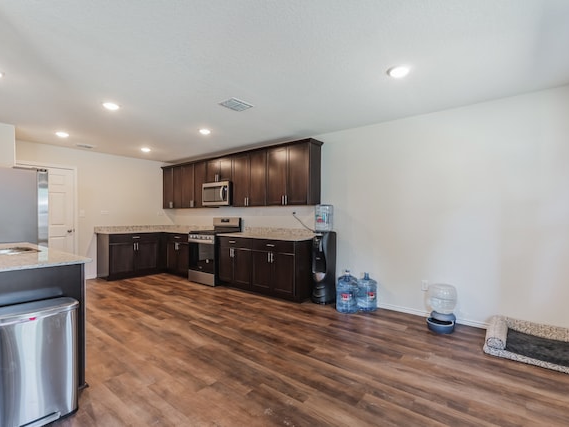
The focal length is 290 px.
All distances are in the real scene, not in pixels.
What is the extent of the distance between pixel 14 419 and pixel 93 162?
16.4 feet

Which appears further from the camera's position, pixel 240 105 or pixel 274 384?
pixel 240 105

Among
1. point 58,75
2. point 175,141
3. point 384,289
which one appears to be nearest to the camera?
point 58,75

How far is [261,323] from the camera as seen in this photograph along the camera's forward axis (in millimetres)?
3318

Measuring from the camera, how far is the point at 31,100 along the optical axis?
3.17m

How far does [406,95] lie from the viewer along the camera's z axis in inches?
115

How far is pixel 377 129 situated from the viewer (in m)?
3.87

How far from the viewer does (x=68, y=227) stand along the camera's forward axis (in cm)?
532

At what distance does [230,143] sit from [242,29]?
314cm

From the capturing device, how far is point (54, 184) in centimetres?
518

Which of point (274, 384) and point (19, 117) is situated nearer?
point (274, 384)

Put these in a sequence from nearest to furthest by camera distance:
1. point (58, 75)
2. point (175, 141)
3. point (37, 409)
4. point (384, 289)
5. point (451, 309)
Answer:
point (37, 409), point (58, 75), point (451, 309), point (384, 289), point (175, 141)

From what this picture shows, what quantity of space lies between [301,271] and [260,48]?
2889mm

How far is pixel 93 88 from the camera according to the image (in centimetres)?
283

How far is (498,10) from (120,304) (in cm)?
486

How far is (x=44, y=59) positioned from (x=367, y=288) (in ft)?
13.1

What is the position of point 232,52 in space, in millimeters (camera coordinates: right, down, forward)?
(-385, -1204, 2189)

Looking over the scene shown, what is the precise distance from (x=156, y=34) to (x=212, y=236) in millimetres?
3553

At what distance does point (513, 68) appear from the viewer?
93.7 inches

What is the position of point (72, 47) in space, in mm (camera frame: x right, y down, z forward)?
(-1527, -1198, 2148)

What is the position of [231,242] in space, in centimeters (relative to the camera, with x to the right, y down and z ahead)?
(-87, 48, 487)

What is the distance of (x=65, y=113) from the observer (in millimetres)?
3543

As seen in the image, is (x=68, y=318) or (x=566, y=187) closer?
(x=68, y=318)
